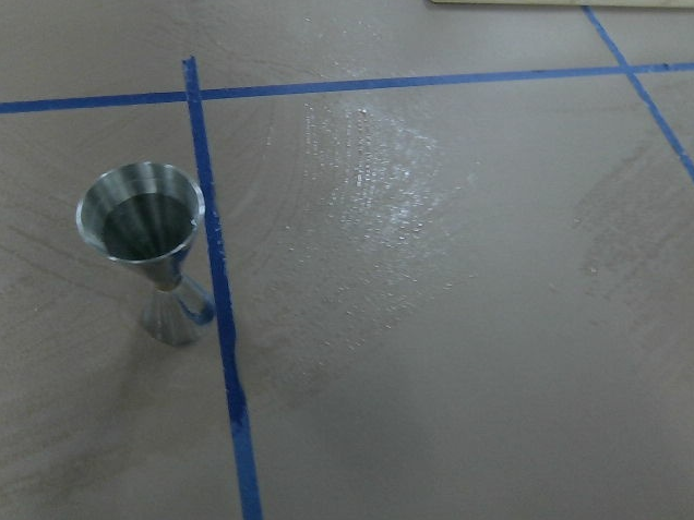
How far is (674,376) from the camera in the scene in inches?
13.35

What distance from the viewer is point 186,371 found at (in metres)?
0.29

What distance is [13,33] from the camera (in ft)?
1.27

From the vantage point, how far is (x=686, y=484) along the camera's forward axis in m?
0.31

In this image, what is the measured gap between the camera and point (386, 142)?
0.40 metres

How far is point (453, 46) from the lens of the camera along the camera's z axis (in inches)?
18.07

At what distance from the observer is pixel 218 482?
26.7 cm

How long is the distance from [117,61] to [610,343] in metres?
0.41

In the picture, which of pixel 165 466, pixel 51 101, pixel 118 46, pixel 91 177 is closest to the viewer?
pixel 165 466

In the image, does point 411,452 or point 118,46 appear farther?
point 118,46

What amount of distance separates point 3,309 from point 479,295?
293 millimetres

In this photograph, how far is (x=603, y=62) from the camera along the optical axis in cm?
48.3

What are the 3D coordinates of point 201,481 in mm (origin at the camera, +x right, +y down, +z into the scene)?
(-77, 117, 266)

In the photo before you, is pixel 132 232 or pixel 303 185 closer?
pixel 132 232

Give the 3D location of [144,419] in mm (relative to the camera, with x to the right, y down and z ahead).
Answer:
(-110, 87, 276)

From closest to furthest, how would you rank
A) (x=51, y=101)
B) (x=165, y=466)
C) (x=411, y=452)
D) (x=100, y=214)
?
(x=100, y=214)
(x=165, y=466)
(x=411, y=452)
(x=51, y=101)

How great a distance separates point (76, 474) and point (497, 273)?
0.28m

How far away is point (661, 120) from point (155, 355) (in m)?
0.46

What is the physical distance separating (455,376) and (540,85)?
28.7 cm

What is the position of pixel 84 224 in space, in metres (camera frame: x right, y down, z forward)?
(-0.106, -0.015, 0.204)

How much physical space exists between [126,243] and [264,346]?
0.360 feet

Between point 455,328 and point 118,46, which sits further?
point 118,46

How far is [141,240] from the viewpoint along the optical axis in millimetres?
234
